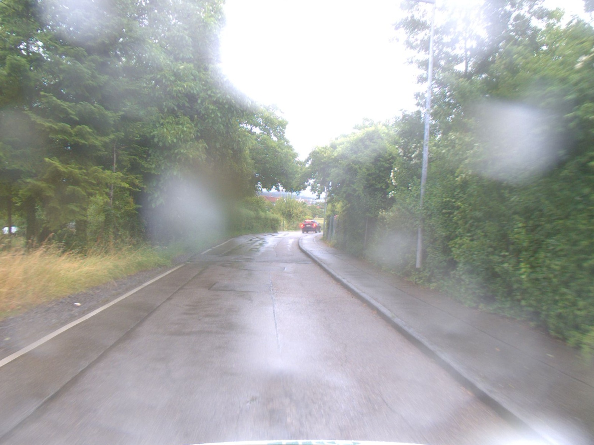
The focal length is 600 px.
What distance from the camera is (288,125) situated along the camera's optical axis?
4159cm

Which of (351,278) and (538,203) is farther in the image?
(351,278)

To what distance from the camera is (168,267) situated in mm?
18091

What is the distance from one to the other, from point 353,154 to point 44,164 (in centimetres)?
1150

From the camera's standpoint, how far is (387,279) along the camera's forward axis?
15.7 meters

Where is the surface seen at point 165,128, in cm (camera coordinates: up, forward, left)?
(284, 1889, 418)

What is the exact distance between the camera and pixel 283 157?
3777 cm

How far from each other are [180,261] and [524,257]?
46.1 feet

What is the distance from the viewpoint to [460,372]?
234 inches

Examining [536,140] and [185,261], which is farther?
[185,261]

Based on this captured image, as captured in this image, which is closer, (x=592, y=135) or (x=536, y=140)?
(x=592, y=135)

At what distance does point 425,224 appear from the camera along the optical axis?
1369cm

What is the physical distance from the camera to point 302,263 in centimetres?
2267

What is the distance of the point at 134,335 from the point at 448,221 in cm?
688

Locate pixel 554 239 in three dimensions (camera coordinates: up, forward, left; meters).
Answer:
(-0.21, 7.75, -3.30)

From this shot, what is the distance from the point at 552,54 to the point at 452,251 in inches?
213

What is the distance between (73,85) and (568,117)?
1276 cm

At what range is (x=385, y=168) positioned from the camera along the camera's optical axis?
22109 mm

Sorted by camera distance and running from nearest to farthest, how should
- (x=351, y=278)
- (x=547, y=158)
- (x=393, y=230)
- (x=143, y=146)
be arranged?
(x=547, y=158) → (x=351, y=278) → (x=393, y=230) → (x=143, y=146)

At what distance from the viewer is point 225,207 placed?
39266 millimetres

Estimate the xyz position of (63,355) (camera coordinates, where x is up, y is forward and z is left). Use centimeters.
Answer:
(-142, 665, 261)

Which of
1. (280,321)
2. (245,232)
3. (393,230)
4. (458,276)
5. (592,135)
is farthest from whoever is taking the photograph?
(245,232)

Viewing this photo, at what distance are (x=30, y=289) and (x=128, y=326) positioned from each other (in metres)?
2.64
